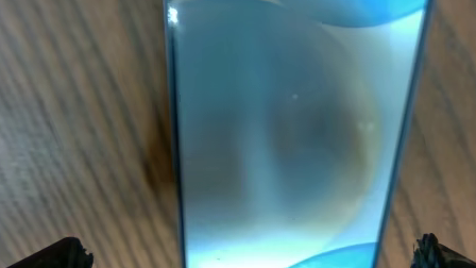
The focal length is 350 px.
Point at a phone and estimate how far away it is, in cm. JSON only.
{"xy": [298, 17], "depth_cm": 9.4}
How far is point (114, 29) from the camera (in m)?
0.100
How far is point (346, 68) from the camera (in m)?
0.101
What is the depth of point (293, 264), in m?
0.126
